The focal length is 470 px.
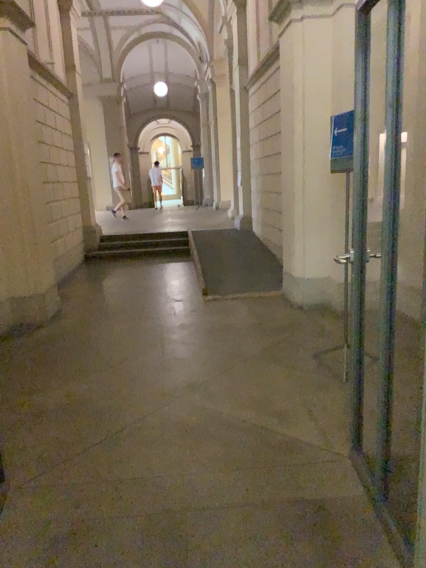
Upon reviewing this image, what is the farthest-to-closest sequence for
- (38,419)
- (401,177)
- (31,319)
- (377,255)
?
(31,319)
(38,419)
(377,255)
(401,177)

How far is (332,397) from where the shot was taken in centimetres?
305

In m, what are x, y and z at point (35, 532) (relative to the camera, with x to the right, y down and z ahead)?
(-0.75, 1.05, 1.98)

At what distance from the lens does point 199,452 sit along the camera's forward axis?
98.2 inches

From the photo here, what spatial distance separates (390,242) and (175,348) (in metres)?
2.60

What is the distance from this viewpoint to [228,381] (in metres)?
3.35

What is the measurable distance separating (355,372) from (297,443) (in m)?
0.56

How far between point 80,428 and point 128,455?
453 mm

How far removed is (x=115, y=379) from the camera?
3461 millimetres

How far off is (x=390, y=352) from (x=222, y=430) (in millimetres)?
1245

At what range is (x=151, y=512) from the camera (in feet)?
6.76

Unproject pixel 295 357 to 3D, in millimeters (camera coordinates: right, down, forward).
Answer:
(643, 593, 3744)

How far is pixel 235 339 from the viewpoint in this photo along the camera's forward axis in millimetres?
4211

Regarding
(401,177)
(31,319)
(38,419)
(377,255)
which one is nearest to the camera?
(401,177)

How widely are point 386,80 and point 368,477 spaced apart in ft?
5.59

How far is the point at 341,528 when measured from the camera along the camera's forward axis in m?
1.92

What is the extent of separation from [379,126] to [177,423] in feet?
6.35

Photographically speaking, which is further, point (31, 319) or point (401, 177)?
point (31, 319)

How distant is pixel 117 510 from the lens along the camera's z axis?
82.1 inches

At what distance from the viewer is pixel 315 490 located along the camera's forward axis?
216 centimetres

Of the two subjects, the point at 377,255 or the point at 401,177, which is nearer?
the point at 401,177

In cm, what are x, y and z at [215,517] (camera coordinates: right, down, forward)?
(1, 100, 201)
